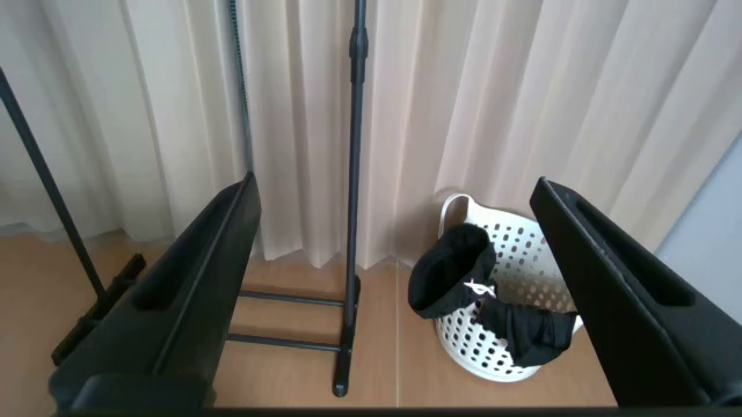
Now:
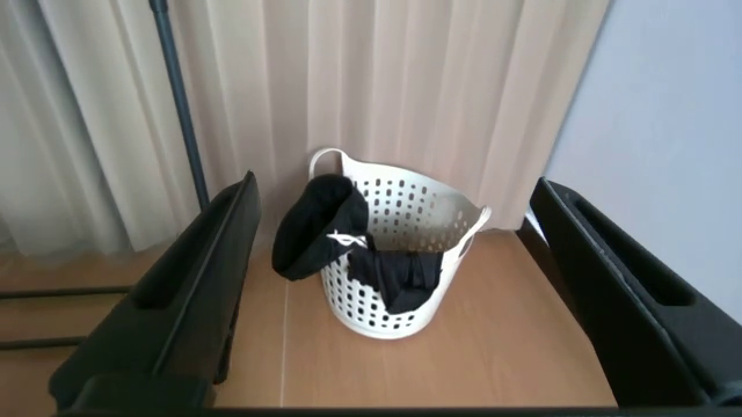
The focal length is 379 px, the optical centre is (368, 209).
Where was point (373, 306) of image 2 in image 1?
[491, 350]
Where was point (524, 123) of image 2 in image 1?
[654, 184]
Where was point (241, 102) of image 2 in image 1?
[383, 144]
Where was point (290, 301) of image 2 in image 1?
[401, 329]
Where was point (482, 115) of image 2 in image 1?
[611, 173]
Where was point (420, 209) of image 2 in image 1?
[535, 257]
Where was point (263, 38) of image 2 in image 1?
[412, 90]
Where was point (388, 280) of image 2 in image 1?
[519, 334]
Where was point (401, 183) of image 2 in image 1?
[520, 230]
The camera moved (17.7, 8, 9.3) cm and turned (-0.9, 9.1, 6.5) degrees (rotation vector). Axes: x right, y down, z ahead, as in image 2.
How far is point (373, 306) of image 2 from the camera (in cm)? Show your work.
Same point in image 1: (491, 350)
Lens distortion: small
Without the rotation = (491, 350) rotated by (0.9, -9.1, -6.5) degrees = (441, 327)
Parallax in x = 441 - 373 = 68 px
Pixels from centre = 441 - 368 = 73 px
Depth = (focal length * move right - pixels from centre * move ahead) / parallax = (379 * 17.7 - 73 * 9.3) / 68 = (6708.3 - 678.9) / 68 = 6029.4 / 68 = 88.7 cm
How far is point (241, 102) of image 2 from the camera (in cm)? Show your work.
Same point in image 1: (383, 144)
Lens distortion: small
Without the rotation = (383, 144) rotated by (0.9, -9.1, -6.5) degrees = (315, 139)
Parallax in x = 315 - 241 = 74 px
Pixels from centre = 315 - 368 = -53 px
Depth = (focal length * move right - pixels from centre * move ahead) / parallax = (379 * 17.7 - (-53) * 9.3) / 74 = (6708.3 - (-492.9)) / 74 = 7201.2 / 74 = 97.3 cm
